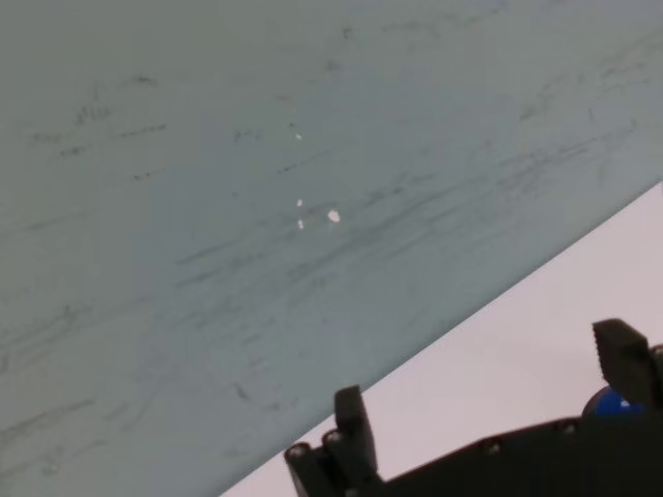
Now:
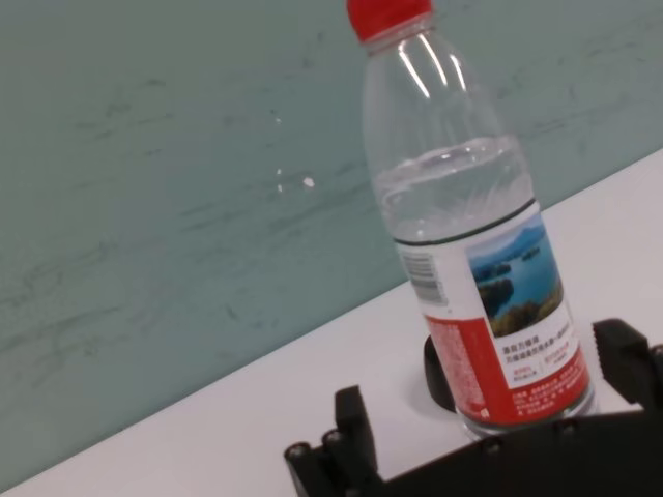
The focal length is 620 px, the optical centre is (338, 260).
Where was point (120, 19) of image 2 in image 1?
out of view
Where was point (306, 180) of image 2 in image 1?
[331, 214]
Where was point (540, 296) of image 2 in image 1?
out of view
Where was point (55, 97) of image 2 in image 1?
[1, 95]
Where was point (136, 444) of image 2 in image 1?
out of view
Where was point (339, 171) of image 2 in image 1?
[367, 202]
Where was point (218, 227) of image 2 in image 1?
[225, 278]
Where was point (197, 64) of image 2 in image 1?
[199, 59]
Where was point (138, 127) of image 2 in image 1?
[120, 142]
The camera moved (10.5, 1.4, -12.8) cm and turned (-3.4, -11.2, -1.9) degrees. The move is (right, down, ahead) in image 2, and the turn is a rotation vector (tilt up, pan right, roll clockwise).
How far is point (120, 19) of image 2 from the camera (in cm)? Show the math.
Same point in image 1: out of view, so can't triangulate
Depth ≈ 46.0 cm
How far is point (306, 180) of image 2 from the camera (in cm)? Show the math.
Same point in image 1: (331, 214)
Lens distortion: small
Without the rotation = (331, 214) rotated by (3.4, 11.2, 1.9) degrees = (456, 177)
Disparity in x = 456 - 306 = 150 px
Pixels from centre = 456 - 338 = 118 px
Depth = (focal length × move right - pixels from centre × move ahead) / disparity = (620 × 10.5 - 118 × (-12.8)) / 150 = (6510 - (-1510.4)) / 150 = 8020.4 / 150 = 53.5 cm
